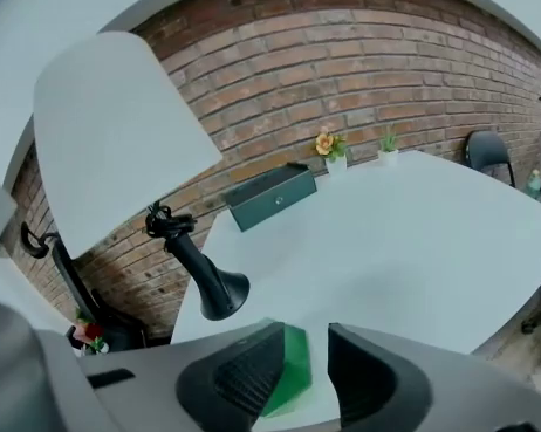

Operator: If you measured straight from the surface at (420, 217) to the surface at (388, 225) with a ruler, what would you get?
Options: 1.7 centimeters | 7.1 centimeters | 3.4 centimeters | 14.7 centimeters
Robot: 7.1 centimeters
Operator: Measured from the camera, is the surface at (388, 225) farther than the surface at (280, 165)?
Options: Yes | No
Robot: No
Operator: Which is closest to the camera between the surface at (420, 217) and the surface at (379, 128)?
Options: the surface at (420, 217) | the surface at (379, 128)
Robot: the surface at (420, 217)
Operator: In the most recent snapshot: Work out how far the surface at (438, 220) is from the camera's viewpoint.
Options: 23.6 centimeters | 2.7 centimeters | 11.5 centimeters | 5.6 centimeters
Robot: 23.6 centimeters
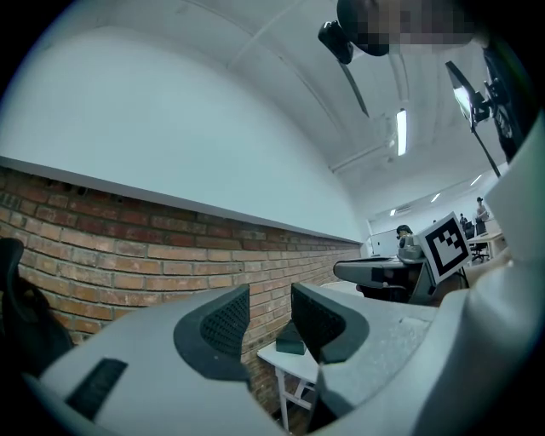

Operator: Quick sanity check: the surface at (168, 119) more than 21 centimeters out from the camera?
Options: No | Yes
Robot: Yes
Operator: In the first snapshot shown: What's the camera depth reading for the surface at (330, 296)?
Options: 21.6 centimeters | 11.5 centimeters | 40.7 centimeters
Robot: 21.6 centimeters
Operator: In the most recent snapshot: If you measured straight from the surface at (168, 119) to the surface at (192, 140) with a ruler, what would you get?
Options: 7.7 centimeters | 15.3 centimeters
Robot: 15.3 centimeters
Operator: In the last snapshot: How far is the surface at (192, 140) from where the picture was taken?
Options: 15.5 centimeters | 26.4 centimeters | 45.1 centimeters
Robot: 45.1 centimeters
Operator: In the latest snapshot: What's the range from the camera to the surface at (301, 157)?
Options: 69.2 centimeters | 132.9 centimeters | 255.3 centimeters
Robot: 132.9 centimeters
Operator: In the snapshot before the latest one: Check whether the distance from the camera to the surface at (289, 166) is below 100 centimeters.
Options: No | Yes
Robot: Yes
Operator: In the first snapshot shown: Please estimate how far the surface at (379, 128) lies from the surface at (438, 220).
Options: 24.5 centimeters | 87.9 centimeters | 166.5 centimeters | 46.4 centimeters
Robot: 46.4 centimeters
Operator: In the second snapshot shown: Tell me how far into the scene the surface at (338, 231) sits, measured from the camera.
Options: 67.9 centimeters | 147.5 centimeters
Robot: 147.5 centimeters
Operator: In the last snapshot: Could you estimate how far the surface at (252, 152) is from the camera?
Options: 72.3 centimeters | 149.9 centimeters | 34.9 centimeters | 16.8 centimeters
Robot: 72.3 centimeters
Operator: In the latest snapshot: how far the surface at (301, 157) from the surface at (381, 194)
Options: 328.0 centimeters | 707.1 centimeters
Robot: 328.0 centimeters
